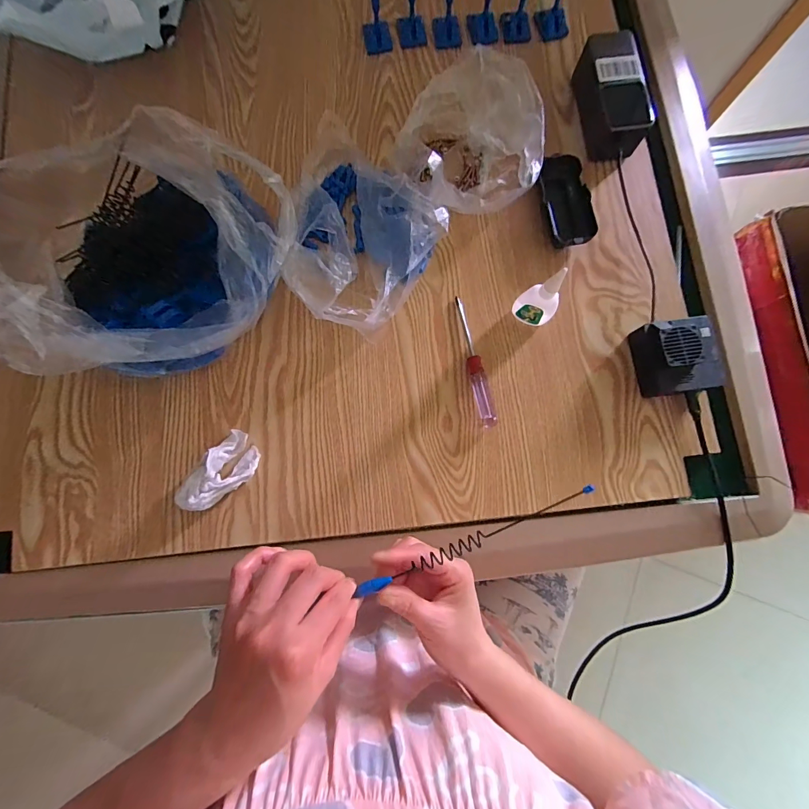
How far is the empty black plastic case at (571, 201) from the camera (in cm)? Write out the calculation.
Edges: (556, 155), (576, 245)
Actual size across the line of sight ≈ 10.8 cm
Apparent size = sqrt((576 - 556)^2 + (245 - 155)^2) = 92 px
Focal length ≈ 380 px
Depth = focal length * actual size / apparent size = 380 * 10.8 / 92 = 44.6 cm
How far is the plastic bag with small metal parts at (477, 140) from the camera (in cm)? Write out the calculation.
Edges: (472, 47), (471, 213)
Actual size across the line of sight ≈ 19.1 cm
Apparent size = sqrt((472 - 471)^2 + (213 - 47)^2) = 166 px
Depth = focal length * actual size / apparent size = 380 * 19.1 / 166 = 43.7 cm
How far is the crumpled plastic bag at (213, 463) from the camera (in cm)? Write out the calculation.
Edges: (179, 508), (254, 445)
Actual size across the line of sight ≈ 10.0 cm
Apparent size = sqrt((254 - 179)^2 + (508 - 445)^2) = 98 px
Depth = focal length * actual size / apparent size = 380 * 10.0 / 98 = 38.8 cm
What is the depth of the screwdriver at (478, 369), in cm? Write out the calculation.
Edges: (455, 298), (491, 426)
Actual size across the line of sight ≈ 14.7 cm
Apparent size = sqrt((491 - 455)^2 + (426 - 298)^2) = 133 px
Depth = focal length * actual size / apparent size = 380 * 14.7 / 133 = 42.0 cm
